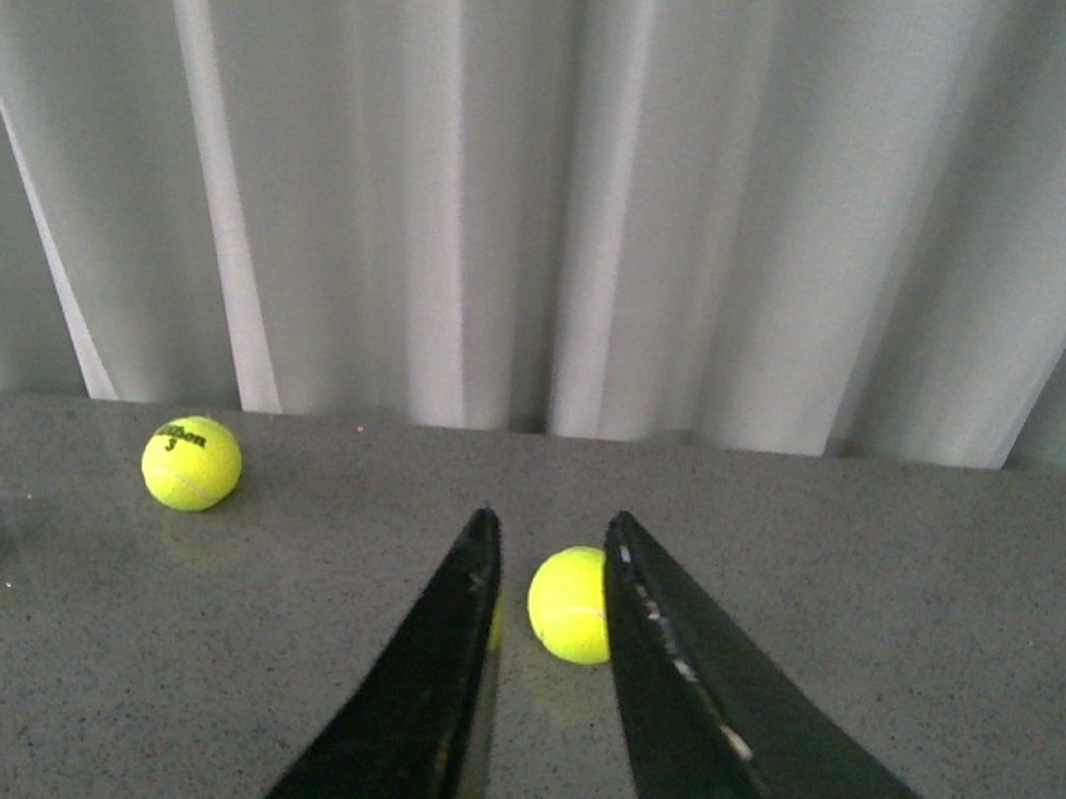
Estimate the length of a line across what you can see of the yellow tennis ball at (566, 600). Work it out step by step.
Real span: about 6.4 cm
Edge pixels: (564, 551), (570, 661)
Apparent span = sqrt((570 - 564)^2 + (661 - 551)^2) = 110 px
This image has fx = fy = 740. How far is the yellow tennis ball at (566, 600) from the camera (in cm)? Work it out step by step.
Distance = focal length * real span / apparent span = 740 * 6.4 / 110 = 43.1 cm
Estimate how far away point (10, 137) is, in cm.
53.9
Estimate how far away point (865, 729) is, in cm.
41.8
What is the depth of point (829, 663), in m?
0.456
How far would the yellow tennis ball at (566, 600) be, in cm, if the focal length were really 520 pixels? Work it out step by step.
Distance = focal length * real span / apparent span = 520 * 6.4 / 110 = 30.3 cm
